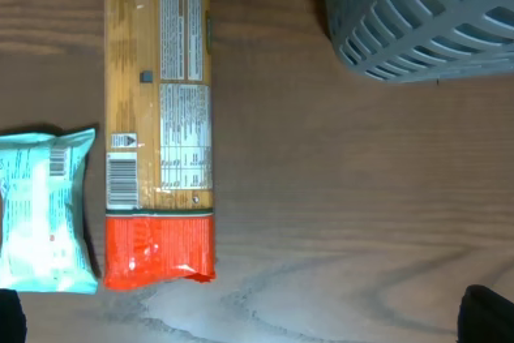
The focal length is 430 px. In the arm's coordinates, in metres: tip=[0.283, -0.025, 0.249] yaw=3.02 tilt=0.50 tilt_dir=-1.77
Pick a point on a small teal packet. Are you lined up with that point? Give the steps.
Small teal packet: at (42, 262)
Spot straight below the gripper: (209, 219)
Error right in the image ~ -0.126 m
Error up in the image ~ -0.033 m
Image right, in the arm's axes = (cos(yaw), sin(yaw)) = (cos(3.02), sin(3.02)) = (-0.993, 0.121)
Image up, in the arm's axes = (-sin(yaw), cos(yaw)) = (-0.121, -0.993)
Move = error right * image right + error up * image up = -0.126 * (-0.993, 0.121) + (-0.033) * (-0.121, -0.993) = (0.129, 0.018) m
New position = tip + move = (0.283, -0.025) + (0.129, 0.018) = (0.412, -0.007) m
Distance to move = sqrt(0.129**2 + 0.018**2) = 0.130 m
Lined up (within 0.02 m)? 0.130 >= 0.02, so no
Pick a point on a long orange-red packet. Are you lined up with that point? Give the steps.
Long orange-red packet: at (158, 22)
Spot straight below the gripper: (209, 219)
Error right in the image ~ -0.039 m
Error up in the image ~ 0.148 m
Image right, in the arm's axes = (cos(yaw), sin(yaw)) = (cos(3.02), sin(3.02)) = (-0.993, 0.121)
Image up, in the arm's axes = (-sin(yaw), cos(yaw)) = (-0.121, -0.993)
Move = error right * image right + error up * image up = -0.039 * (-0.993, 0.121) + 0.148 * (-0.121, -0.993) = (0.021, -0.152) m
New position = tip + move = (0.283, -0.025) + (0.021, -0.152) = (0.304, -0.177) m
Distance to move = sqrt(0.021**2 + (-0.152)**2) = 0.153 m
Lined up (within 0.02 m)? 0.153 >= 0.02, so no
